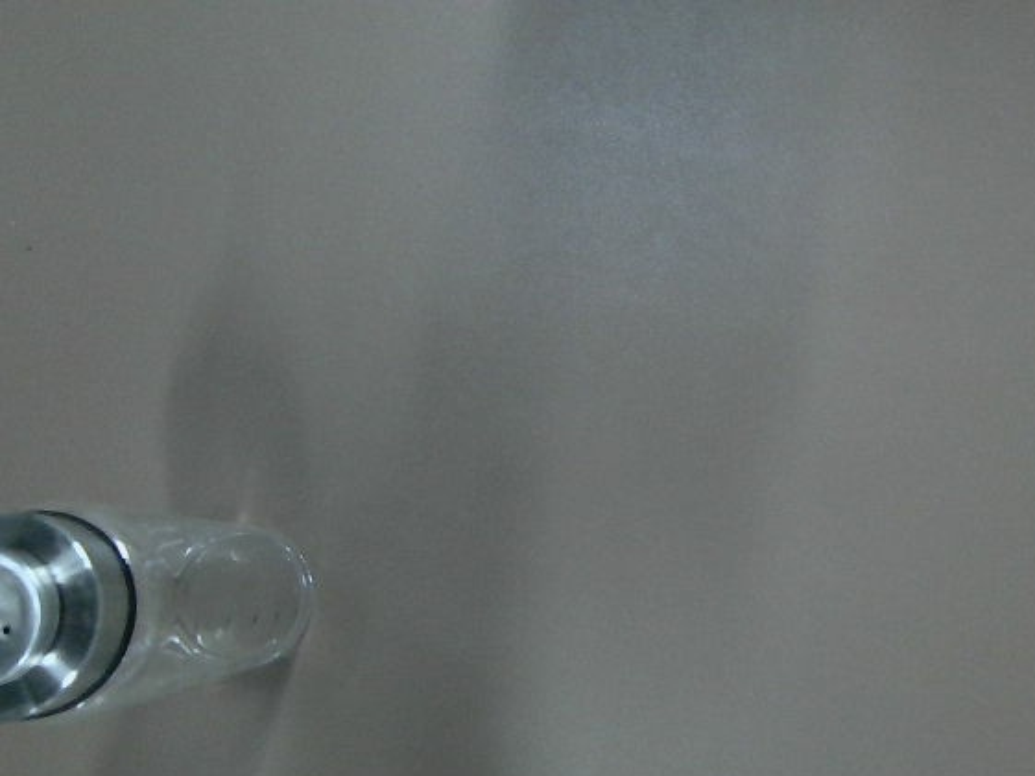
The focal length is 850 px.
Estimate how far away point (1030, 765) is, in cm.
37.7
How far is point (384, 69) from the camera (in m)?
0.40
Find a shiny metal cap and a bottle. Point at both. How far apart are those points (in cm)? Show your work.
Shiny metal cap: at (67, 594), depth: about 20.7 cm
Bottle: at (124, 609), depth: about 21.8 cm
Offset across the image: about 1.0 cm
Depth offset = 21.8 - 20.7 = 1.1 cm
Total distance = sqrt(offset across the image^2 + depth offset^2) = sqrt(1.0^2 + 1.1^2) = 1.5 cm
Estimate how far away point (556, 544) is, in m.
0.38
